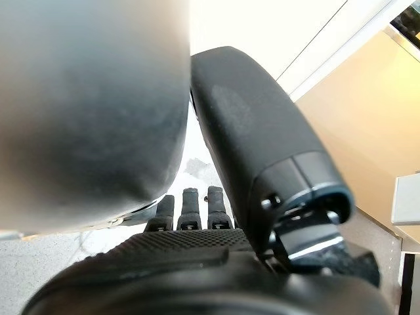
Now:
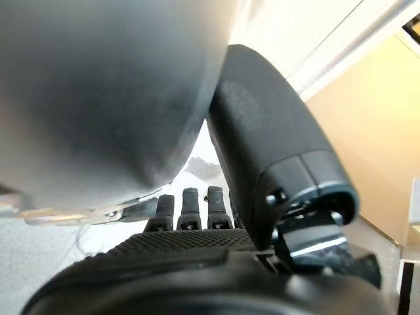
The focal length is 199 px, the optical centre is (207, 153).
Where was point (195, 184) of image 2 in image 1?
[195, 184]
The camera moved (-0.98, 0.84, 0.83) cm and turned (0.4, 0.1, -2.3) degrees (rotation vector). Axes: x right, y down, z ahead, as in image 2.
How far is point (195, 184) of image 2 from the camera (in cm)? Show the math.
Match in image 1: (195, 184)
Lens distortion: small
Without the rotation = (195, 184) rotated by (-0.4, -0.1, 2.3) degrees = (193, 185)
Shift in x = 193 - 195 = -2 px, too small to triangulate
Depth by eye ≈ 73.4 cm
